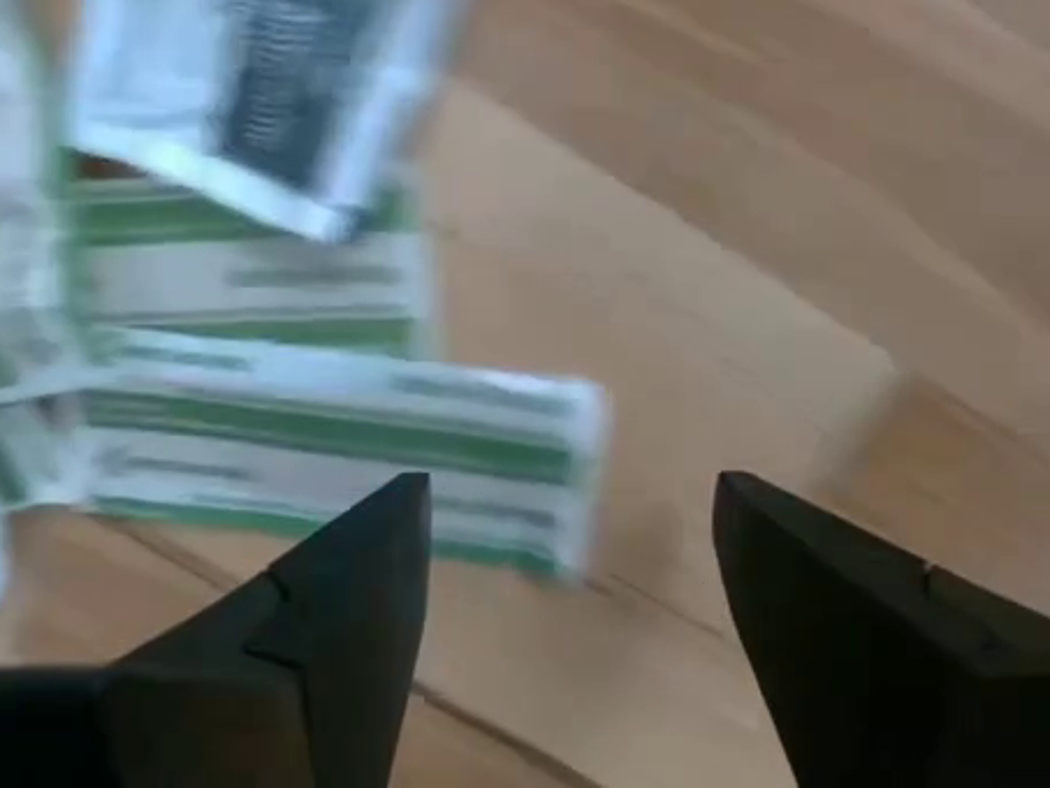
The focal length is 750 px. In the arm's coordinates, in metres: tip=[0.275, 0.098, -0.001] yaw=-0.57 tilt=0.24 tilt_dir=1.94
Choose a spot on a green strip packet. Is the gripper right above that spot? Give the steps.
Green strip packet: at (337, 455)
Where the gripper would land: (592, 475)
Gap right in the image ≈ -0.041 m
Gap up in the image ≈ 0.001 m
Image right, in the arm's axes = (cos(yaw), sin(yaw)) = (cos(-0.57), sin(-0.57)) = (0.842, -0.540)
Image up, in the arm's axes = (-sin(yaw), cos(yaw)) = (0.540, 0.842)
Move = gap right × image right + gap up × image up = -0.041 × (0.842, -0.540) + 0.001 × (0.540, 0.842) = (-0.034, 0.023) m
Goal = tip + move = (0.275, 0.098) + (-0.034, 0.023) = (0.241, 0.121) m
Length of the move = √((-0.034)² + 0.023²) = 0.041 m
Lined up (within 0.02 m)? 0.041 ≥ 0.02, so no
